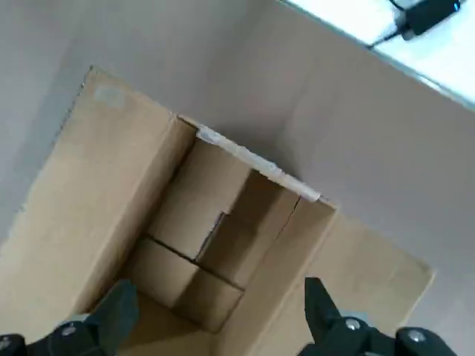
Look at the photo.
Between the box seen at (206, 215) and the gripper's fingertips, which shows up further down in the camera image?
The gripper's fingertips
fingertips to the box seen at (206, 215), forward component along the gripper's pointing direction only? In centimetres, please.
39.0 centimetres
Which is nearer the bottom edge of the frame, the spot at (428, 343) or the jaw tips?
The spot at (428, 343)
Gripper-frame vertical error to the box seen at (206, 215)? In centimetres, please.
6.0 centimetres down
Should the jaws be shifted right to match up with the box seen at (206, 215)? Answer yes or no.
No
